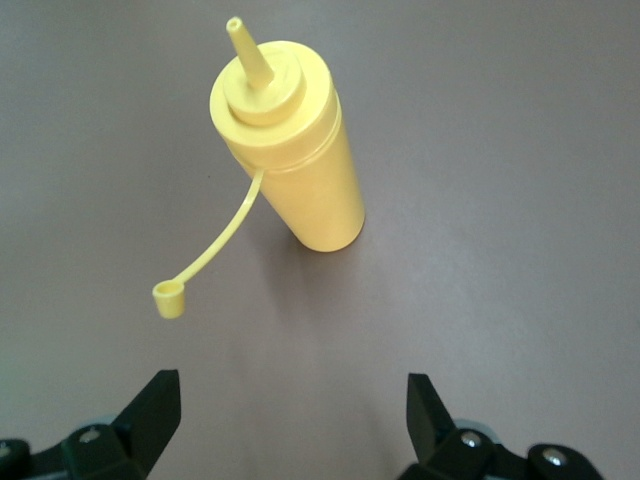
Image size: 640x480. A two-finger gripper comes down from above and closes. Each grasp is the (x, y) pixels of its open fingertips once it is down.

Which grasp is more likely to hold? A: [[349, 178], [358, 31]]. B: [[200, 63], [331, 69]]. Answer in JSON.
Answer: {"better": "B", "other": "slips"}

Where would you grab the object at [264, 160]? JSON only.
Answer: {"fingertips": [[178, 81], [344, 90]]}

